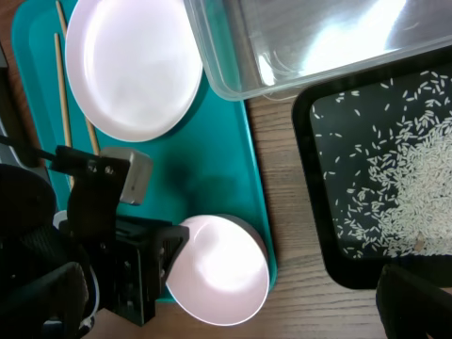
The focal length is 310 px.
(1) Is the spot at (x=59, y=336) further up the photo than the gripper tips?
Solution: no
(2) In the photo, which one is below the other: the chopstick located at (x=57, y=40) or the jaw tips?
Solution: the jaw tips
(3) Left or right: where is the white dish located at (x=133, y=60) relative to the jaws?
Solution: left
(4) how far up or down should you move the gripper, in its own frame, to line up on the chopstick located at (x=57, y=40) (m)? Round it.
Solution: up 0.06 m
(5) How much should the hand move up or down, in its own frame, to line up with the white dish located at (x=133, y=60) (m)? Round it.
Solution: up 0.04 m
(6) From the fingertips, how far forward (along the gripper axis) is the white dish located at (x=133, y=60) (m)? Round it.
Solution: around 0.30 m
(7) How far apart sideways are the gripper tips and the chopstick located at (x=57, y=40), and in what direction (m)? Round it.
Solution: left 0.23 m
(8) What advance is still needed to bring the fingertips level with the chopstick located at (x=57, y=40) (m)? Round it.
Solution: around 0.35 m
